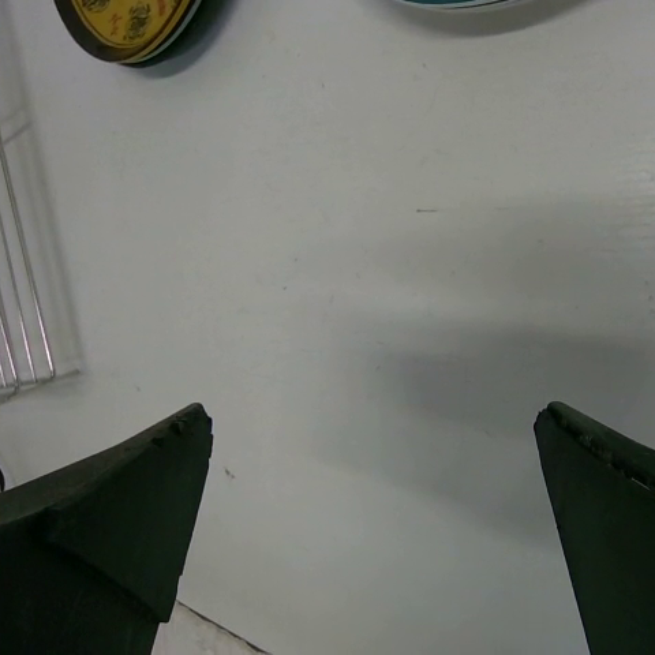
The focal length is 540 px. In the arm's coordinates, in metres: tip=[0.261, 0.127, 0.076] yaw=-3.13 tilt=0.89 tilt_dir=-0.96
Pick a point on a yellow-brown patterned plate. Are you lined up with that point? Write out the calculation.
Yellow-brown patterned plate: pixel (119, 30)
Spot straight below the gripper: (491, 367)
Gap right in the picture ≈ -0.208 m
Gap up in the picture ≈ 0.172 m
Picture right, in the arm's axes = (cos(yaw), sin(yaw)) = (cos(-3.13), sin(-3.13)) = (-1.000, -0.012)
Picture up, in the arm's axes = (-sin(yaw), cos(yaw)) = (0.012, -1.000)
Move = gap right × picture right + gap up × picture up = -0.208 × (-1.000, -0.012) + 0.172 × (0.012, -1.000) = (0.210, -0.170) m
New position = tip + move = (0.261, 0.127) + (0.210, -0.170) = (0.471, -0.043) m
Distance to move = √(0.210² + (-0.170)²) = 0.270 m
Lined up (within 0.02 m)? 0.270 ≥ 0.02, so no
